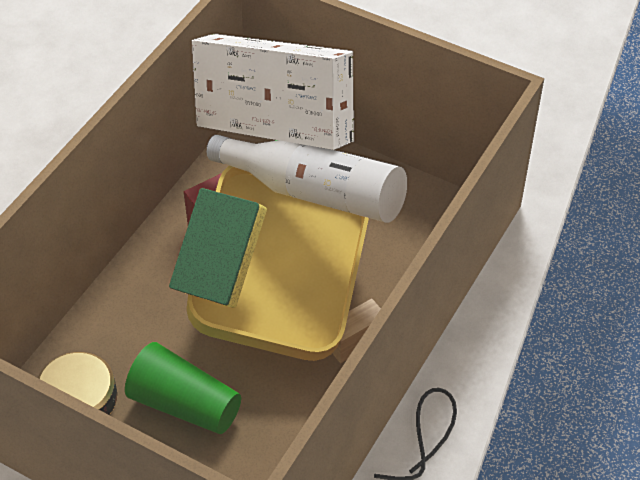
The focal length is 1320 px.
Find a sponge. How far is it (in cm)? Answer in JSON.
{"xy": [218, 247], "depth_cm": 138.7}
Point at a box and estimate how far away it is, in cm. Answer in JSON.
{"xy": [274, 90], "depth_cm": 141.6}
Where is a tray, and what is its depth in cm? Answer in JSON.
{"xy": [288, 276], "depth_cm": 147.1}
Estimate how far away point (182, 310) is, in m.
1.532
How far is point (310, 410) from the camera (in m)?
1.448
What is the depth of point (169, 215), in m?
1.620
